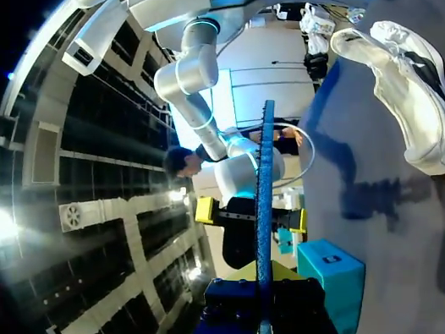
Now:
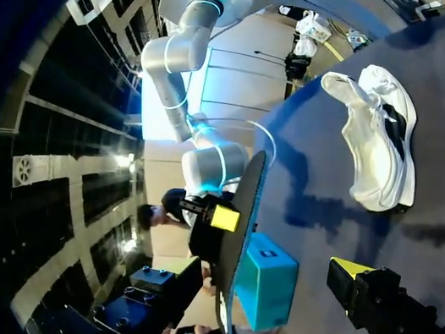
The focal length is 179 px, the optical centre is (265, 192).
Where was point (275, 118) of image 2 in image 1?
[310, 116]
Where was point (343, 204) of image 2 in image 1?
[400, 181]
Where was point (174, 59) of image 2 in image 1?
[188, 80]
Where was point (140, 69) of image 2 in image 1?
[169, 108]
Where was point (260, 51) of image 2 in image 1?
[277, 60]
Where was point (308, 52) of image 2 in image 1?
[322, 48]
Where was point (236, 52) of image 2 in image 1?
[255, 68]
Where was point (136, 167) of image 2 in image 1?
[190, 199]
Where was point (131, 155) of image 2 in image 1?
[183, 188]
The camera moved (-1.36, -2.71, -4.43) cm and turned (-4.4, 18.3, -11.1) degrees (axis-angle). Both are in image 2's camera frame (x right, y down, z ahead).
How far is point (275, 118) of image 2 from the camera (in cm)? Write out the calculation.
In image 1: (310, 116)
Lens distortion: too large to triangulate
Depth ≈ 84.4 cm
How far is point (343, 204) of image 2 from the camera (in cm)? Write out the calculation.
In image 1: (400, 181)
Lens distortion: too large to triangulate
Depth ≈ 40.6 cm
